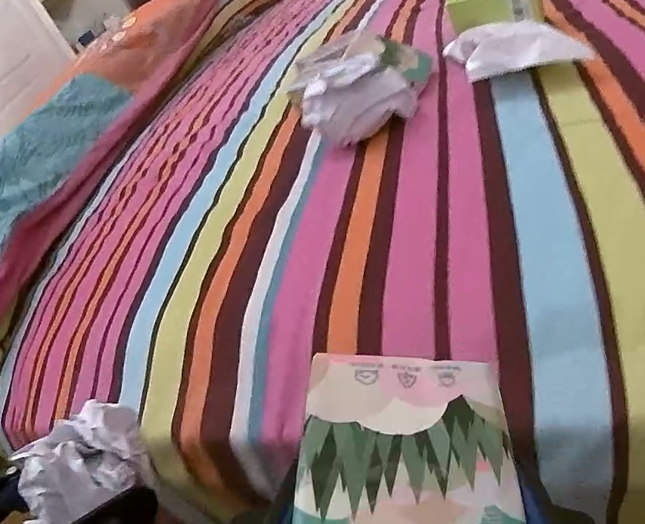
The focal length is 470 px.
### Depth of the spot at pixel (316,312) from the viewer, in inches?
Approximately 9.7 inches

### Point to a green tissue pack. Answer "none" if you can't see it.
(407,485)

